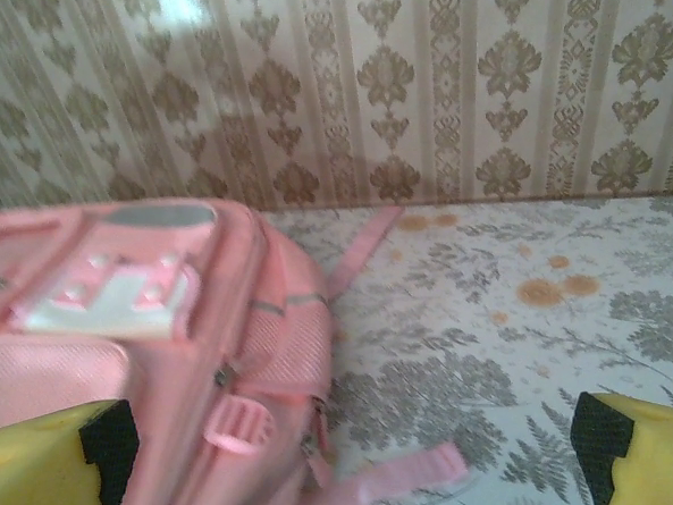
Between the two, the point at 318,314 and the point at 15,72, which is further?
the point at 15,72

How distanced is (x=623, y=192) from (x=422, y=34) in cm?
32.8

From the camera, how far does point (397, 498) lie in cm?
28.9

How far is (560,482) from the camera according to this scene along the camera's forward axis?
0.919 ft

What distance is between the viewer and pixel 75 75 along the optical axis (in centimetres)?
60.4

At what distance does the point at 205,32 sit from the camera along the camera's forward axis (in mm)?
538

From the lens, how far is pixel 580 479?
279 millimetres

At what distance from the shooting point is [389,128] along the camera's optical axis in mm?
567

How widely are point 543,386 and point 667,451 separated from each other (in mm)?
302

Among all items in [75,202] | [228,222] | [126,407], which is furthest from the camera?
[75,202]

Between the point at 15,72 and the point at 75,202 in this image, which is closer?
the point at 15,72

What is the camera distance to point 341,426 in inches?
13.36

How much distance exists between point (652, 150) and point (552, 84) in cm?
15.3

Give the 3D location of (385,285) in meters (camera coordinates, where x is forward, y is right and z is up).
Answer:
(0.465, 0.051, -0.034)

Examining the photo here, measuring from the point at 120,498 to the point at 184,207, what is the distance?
351mm

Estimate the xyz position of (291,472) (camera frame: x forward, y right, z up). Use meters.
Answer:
(0.272, -0.028, -0.135)

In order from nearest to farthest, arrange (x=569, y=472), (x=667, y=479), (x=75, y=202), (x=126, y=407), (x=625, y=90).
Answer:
(x=667, y=479)
(x=126, y=407)
(x=569, y=472)
(x=625, y=90)
(x=75, y=202)

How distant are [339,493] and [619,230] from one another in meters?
0.402

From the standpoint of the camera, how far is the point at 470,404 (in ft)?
1.105

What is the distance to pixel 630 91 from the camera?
489 mm

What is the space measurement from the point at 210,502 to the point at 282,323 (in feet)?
0.448

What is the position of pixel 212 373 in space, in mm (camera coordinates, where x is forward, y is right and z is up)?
(286, -79, -78)

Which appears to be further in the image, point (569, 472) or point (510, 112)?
point (510, 112)
